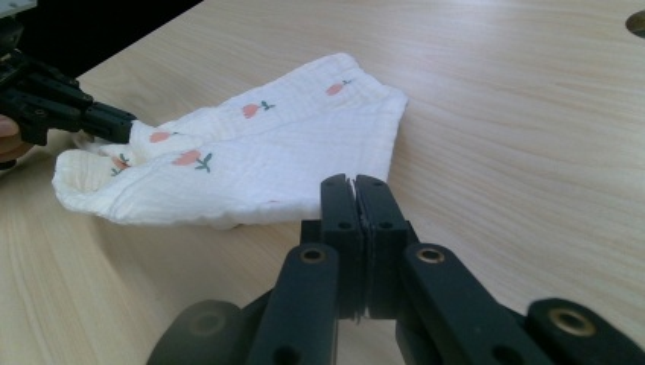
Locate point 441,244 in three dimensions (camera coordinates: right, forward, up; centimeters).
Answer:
(6.3, 17.4, -3.3)

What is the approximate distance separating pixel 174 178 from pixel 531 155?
21.8cm

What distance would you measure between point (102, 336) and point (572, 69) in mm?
347

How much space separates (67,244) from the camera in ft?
0.803

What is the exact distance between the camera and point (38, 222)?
27.1 cm

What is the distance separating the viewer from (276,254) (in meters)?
0.194

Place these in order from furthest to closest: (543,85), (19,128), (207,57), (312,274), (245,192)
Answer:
1. (207,57)
2. (19,128)
3. (543,85)
4. (245,192)
5. (312,274)

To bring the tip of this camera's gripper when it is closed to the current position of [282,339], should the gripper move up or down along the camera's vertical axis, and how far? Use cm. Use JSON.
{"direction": "down", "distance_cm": 1.7}

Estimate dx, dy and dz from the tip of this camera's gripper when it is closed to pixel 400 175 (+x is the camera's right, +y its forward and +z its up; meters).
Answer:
(0.041, 0.096, 0.011)

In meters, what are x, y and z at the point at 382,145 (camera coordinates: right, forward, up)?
(0.034, 0.185, 0.021)

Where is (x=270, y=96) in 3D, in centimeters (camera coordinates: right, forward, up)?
(-4.2, 26.8, 6.9)

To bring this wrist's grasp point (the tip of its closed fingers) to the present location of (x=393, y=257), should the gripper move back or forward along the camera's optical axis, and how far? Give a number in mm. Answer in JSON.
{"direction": "back", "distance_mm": 33}

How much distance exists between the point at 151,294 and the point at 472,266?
18.2cm

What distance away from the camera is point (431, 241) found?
17.6cm

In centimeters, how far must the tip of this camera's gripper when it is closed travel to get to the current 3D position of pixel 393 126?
9.5

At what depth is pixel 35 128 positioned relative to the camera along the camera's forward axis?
0.877 feet

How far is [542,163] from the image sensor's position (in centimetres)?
18.9

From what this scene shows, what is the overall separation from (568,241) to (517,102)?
0.105m

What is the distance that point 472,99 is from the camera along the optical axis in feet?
0.771

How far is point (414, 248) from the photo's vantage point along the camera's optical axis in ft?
0.238

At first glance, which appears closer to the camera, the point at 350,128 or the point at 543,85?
the point at 350,128

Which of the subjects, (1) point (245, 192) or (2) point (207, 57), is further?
(2) point (207, 57)

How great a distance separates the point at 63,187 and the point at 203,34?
11.54 inches

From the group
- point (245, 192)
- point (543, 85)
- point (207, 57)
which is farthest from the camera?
point (207, 57)

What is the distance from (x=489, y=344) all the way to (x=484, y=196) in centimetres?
15.5

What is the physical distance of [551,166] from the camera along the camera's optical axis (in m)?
0.186
